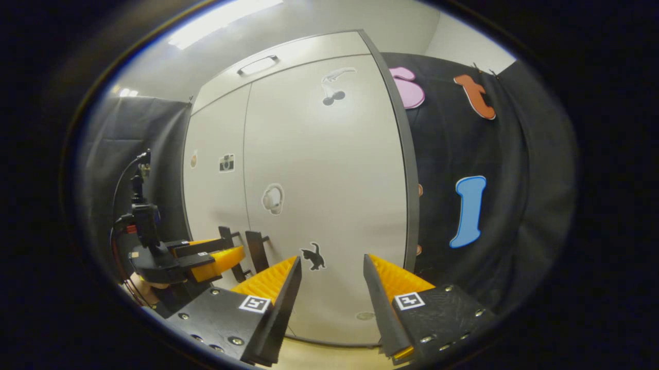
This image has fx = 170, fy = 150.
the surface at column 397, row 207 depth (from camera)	19 cm.
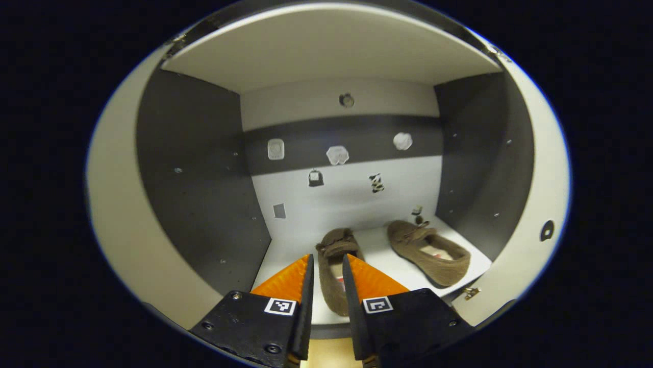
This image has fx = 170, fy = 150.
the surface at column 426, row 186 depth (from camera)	38 cm.
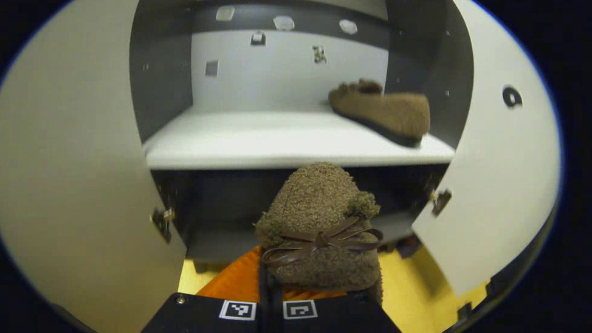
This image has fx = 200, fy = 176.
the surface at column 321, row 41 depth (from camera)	37 cm.
